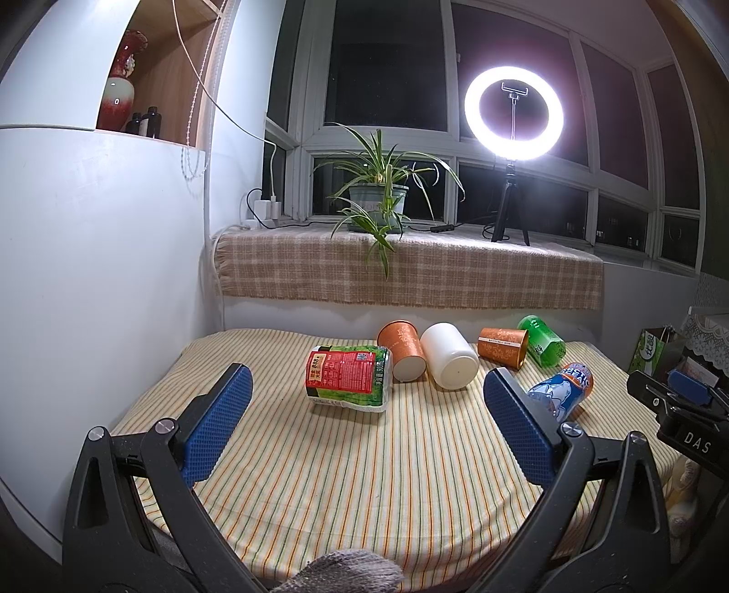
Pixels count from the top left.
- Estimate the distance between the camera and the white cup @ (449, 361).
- 368 millimetres.
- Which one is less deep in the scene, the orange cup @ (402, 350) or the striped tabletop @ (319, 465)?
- The striped tabletop.
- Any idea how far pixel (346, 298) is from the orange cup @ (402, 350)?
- 206 millimetres.
